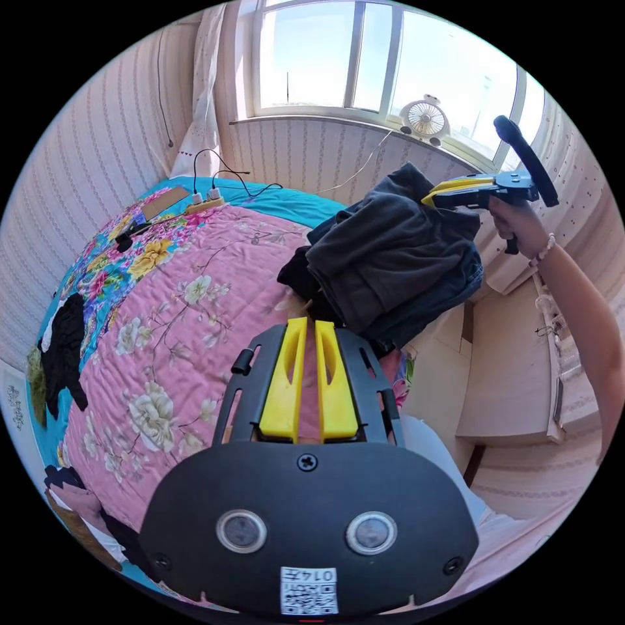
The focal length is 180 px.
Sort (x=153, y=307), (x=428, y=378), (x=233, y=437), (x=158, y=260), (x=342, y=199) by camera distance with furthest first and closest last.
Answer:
(x=342, y=199), (x=428, y=378), (x=158, y=260), (x=153, y=307), (x=233, y=437)

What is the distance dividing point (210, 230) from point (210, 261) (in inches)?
7.61

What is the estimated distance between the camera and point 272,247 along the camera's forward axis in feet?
1.76

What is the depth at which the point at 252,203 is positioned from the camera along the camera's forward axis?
2.181ft

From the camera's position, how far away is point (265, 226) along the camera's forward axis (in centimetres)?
58.7

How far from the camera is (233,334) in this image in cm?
39.3

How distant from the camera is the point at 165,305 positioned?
42.2cm

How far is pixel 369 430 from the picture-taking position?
59 mm

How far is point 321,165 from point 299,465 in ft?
4.70

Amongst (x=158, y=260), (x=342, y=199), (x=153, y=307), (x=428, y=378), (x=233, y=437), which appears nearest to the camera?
(x=233, y=437)

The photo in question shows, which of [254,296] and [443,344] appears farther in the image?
[443,344]

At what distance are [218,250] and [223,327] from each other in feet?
0.95

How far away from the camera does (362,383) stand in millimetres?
78

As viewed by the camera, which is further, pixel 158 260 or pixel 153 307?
pixel 158 260

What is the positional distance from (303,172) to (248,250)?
3.319ft

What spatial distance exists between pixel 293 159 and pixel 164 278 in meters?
1.20

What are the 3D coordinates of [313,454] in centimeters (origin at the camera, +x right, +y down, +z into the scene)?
(0.0, 4.2, 4.8)

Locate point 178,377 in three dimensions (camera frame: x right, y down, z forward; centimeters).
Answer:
(-31.1, 13.2, 33.8)

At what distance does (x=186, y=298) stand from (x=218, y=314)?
12.6cm

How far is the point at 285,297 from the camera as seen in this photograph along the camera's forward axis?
0.46m

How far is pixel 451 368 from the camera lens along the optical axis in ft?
3.13

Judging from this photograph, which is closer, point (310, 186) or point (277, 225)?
point (277, 225)

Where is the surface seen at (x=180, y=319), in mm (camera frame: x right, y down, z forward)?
(-357, 0, 407)
